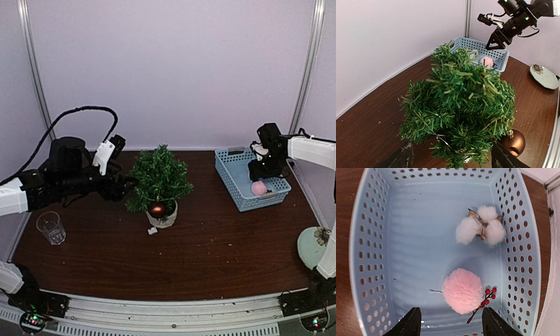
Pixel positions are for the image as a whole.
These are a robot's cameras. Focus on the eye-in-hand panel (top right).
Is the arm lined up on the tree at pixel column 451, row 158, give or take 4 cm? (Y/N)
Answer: N
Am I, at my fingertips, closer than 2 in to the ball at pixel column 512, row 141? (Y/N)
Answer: N
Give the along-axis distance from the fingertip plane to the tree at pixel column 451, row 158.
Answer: Approximately 3.8 cm
